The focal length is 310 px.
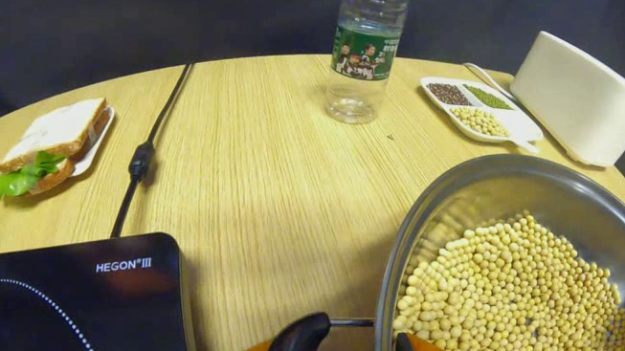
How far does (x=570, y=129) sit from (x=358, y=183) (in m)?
0.330

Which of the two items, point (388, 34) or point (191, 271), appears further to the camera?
point (388, 34)

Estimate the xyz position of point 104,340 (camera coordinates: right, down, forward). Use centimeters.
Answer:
(-9.1, 7.4, 8.7)

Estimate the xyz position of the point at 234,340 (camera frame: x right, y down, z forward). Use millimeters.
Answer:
(-44, 97, 134)

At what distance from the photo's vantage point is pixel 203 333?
0.443 ft

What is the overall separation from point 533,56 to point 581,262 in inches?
15.61

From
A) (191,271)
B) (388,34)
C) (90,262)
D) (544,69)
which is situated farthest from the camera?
(544,69)

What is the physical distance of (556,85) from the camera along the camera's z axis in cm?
32.2

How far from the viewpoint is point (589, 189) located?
161 millimetres

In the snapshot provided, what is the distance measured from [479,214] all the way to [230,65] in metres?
0.391

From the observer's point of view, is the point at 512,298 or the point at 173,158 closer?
the point at 512,298

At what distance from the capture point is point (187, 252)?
6.90 inches

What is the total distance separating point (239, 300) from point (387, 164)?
174 mm

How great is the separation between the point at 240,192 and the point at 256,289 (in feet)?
0.281

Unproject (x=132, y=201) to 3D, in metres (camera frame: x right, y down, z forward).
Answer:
(-0.139, 0.018, 0.204)

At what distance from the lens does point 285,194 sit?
0.220 m

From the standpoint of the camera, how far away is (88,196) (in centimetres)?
20.0

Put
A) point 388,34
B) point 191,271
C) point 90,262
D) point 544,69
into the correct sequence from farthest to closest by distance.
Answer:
point 544,69 > point 388,34 > point 191,271 > point 90,262

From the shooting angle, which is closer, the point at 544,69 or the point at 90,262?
the point at 90,262

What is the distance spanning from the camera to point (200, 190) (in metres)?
0.217

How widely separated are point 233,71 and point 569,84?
1.559 feet

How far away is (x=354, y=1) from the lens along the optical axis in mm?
228

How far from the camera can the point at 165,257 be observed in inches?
4.87
